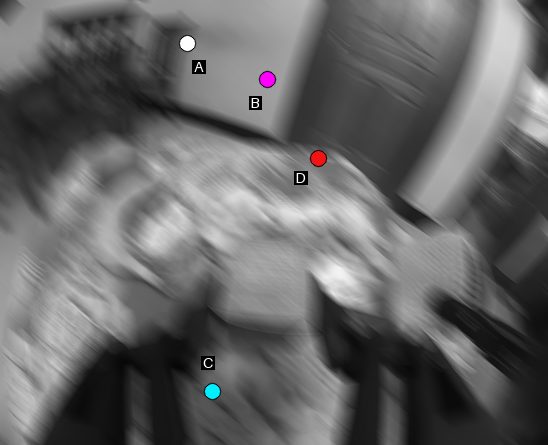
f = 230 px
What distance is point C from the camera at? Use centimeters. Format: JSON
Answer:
{"result_cm": 13.3}
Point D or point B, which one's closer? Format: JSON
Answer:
{"result": "point D"}
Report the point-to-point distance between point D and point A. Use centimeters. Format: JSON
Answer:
{"result_cm": 164.8}
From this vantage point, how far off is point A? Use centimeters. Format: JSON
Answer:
{"result_cm": 122.4}
